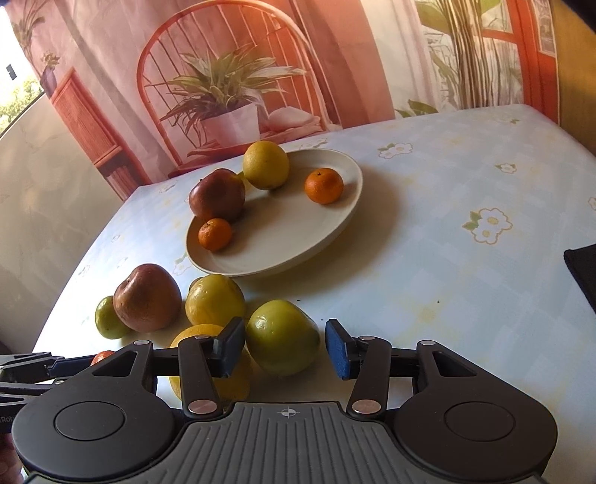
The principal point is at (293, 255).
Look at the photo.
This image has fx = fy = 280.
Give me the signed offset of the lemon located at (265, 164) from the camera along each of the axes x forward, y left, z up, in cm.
(29.6, 2.1, 10.7)

